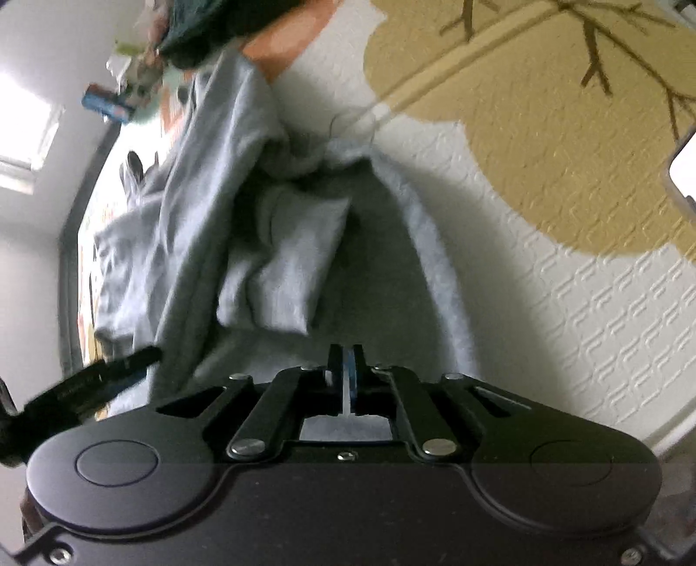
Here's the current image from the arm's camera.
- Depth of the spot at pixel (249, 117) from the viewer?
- 229 mm
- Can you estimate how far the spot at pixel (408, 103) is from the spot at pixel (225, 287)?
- 189 mm
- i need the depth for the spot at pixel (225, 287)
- 211 mm
